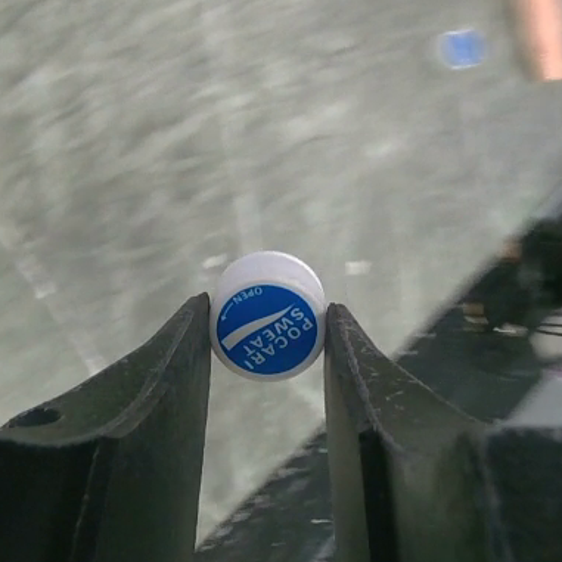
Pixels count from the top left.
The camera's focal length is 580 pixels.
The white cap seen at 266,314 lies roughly 12 mm from the fingertips.
